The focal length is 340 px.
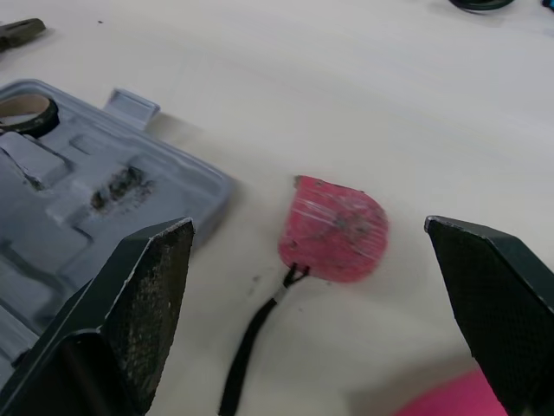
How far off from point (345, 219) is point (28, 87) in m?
0.254

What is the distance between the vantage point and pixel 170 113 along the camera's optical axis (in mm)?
264

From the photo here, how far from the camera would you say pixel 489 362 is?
0.238ft

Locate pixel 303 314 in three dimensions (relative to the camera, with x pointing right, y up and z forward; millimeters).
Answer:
(14, -53, 173)

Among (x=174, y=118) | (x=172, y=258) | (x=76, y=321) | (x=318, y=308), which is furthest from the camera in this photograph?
(x=174, y=118)

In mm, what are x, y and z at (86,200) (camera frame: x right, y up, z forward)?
(-109, 5, 195)

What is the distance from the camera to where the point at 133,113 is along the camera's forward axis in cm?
23.1

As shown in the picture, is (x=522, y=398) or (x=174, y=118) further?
(x=174, y=118)

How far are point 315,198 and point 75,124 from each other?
183 millimetres

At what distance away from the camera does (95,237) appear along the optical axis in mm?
190

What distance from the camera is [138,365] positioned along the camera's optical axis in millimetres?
64

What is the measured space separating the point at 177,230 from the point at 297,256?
3.70 inches

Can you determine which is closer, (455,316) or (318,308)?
(455,316)

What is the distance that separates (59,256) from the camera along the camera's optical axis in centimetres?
18.0

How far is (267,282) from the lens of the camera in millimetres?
183

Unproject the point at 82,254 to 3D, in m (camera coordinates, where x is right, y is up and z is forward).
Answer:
(-0.104, -0.024, 0.183)

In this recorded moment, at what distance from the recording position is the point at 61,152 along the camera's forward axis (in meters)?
0.227

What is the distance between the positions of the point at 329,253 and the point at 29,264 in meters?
0.154

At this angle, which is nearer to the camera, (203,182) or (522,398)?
(522,398)

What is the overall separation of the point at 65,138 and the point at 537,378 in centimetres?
27.5

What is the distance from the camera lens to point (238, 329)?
0.546 feet

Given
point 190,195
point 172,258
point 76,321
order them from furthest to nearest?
point 190,195
point 172,258
point 76,321
